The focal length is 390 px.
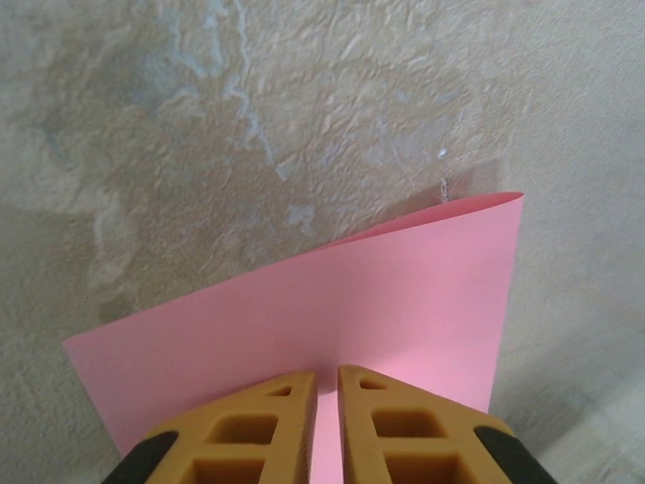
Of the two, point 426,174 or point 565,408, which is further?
point 565,408

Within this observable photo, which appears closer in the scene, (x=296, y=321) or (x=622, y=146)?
(x=296, y=321)

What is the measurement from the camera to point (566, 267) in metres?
0.13

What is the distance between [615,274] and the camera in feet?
0.50

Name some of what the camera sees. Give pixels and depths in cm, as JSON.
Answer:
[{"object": "paper", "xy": [403, 292], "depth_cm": 9.6}]

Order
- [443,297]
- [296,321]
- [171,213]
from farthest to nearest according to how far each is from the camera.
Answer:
[443,297]
[296,321]
[171,213]

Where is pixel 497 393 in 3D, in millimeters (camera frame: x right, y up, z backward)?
(65, -56, -141)

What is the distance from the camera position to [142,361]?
0.228 feet

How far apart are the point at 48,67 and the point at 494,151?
8.9cm

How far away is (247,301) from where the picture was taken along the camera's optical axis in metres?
0.07

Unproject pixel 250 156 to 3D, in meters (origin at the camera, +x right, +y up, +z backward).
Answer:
(-0.011, 0.014, -0.066)

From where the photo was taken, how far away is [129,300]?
0.212 feet

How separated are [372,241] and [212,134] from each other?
0.04m

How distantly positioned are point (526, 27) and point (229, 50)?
0.07 m

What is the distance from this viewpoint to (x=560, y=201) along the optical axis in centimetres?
11.5

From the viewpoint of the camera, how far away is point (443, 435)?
0.06 meters

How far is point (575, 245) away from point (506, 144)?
5.8 cm

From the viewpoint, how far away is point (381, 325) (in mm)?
96
